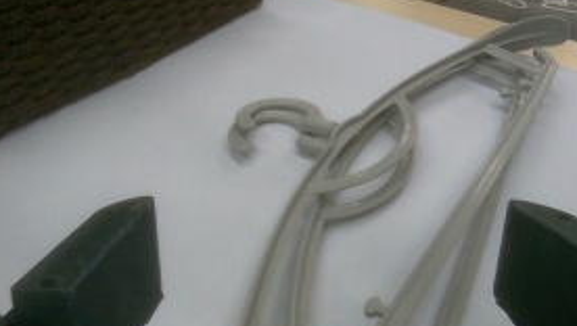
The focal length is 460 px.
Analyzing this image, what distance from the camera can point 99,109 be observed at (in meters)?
0.382

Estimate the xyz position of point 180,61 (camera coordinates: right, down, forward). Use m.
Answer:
(-0.102, -0.095, 0.435)

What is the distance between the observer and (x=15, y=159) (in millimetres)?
339

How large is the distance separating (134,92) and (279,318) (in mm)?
255

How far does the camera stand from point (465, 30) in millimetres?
487

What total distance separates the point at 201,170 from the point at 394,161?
0.132 m

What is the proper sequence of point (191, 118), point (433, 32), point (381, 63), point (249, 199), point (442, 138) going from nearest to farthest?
point (249, 199)
point (442, 138)
point (191, 118)
point (381, 63)
point (433, 32)

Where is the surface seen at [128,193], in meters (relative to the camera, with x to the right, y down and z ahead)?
(-0.109, 0.021, 0.307)

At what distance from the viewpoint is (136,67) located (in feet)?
1.386

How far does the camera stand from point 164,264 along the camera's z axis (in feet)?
0.861

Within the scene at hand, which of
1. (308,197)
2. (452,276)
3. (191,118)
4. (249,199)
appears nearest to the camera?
(452,276)

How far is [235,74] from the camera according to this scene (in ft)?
1.358

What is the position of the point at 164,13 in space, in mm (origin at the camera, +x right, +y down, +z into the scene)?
(-115, -137, 426)

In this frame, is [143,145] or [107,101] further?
[107,101]

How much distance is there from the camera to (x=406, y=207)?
285 mm

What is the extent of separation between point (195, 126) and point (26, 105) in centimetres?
13.6

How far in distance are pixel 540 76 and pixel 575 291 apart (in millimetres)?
319

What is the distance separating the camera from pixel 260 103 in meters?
0.365

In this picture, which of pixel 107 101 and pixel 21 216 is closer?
pixel 21 216

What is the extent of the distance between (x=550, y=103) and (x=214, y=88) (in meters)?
0.273

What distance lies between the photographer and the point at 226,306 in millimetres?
239

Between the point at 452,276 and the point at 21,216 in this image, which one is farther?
the point at 21,216

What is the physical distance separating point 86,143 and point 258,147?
134 mm
